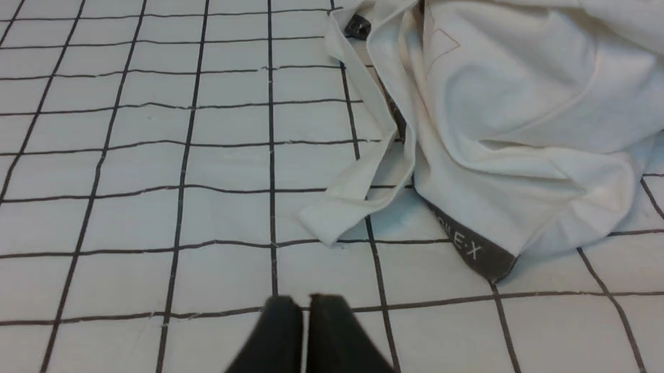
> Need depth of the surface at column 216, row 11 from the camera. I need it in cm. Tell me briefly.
49.1 centimeters.
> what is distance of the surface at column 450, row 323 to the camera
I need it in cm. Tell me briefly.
Around 28.8 centimeters.
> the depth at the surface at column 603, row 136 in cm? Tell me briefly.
32.7 centimeters.
